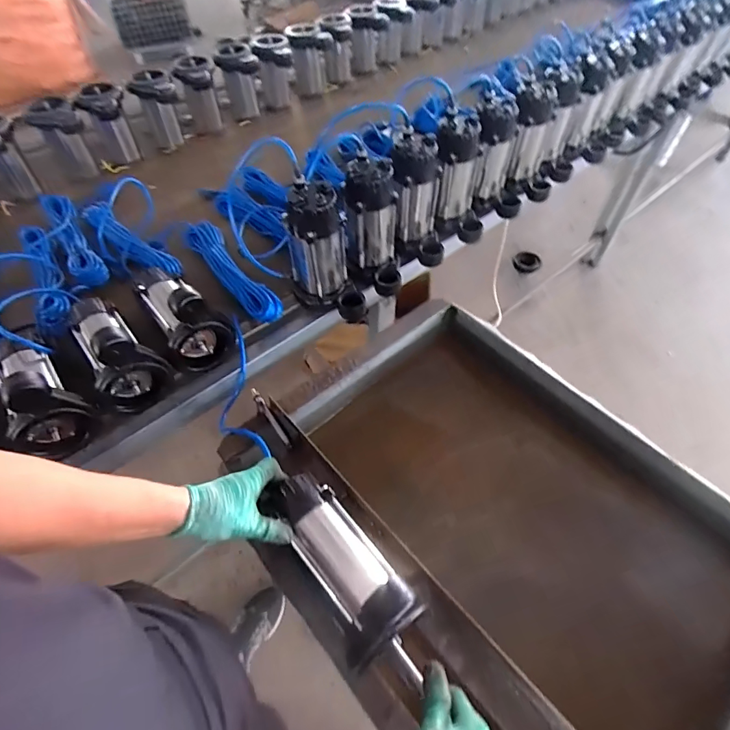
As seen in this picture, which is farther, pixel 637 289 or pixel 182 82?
pixel 637 289

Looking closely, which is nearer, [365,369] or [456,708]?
[456,708]

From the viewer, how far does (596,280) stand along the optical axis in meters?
2.145

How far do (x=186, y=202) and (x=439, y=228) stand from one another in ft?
2.267

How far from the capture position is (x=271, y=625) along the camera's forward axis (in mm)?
1239

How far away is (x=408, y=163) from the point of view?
34.19 inches

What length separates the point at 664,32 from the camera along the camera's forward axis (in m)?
1.258

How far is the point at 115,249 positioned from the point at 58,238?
0.178 meters

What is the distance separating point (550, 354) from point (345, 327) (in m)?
0.931

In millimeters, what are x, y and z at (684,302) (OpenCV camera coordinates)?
(1590, -308, 2187)

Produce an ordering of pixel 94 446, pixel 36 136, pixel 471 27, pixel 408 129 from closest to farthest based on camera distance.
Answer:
pixel 94 446, pixel 408 129, pixel 36 136, pixel 471 27

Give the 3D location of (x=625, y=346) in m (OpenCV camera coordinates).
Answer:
(1.200, -0.085, 2.024)

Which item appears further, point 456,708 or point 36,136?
point 36,136

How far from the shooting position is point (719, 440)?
1787mm

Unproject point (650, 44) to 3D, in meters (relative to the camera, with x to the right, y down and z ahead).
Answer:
(0.814, -0.914, 1.255)

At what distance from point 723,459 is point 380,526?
1.771m

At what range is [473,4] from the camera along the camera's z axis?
5.896 ft

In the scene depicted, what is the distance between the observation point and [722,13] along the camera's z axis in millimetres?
1403

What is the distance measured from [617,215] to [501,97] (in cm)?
132.3

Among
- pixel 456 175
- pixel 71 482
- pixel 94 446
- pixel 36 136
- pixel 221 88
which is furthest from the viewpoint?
pixel 221 88

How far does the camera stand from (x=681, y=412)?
73.35 inches

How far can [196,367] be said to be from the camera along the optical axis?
817 millimetres

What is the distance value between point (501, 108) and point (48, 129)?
1.158m
